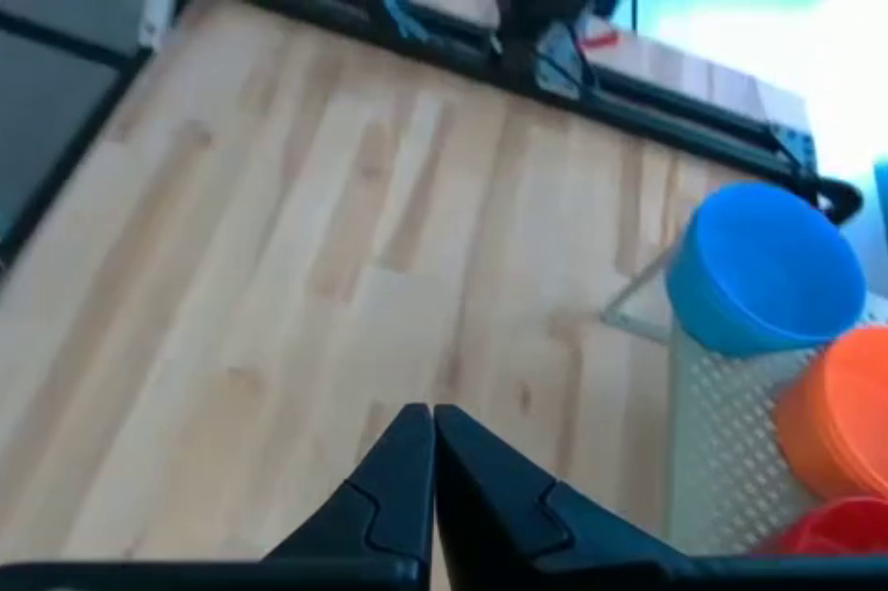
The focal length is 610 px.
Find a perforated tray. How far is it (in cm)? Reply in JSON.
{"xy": [737, 496], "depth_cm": 38.1}
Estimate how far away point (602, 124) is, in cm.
71.1
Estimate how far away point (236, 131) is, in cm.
60.9
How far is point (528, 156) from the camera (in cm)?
66.7
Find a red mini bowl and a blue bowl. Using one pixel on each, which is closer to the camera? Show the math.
Red mini bowl: pixel (859, 524), depth ≈ 34.1 cm
Blue bowl: pixel (767, 288), depth ≈ 43.7 cm
Comparison: 34.1 < 43.7
Answer: red mini bowl
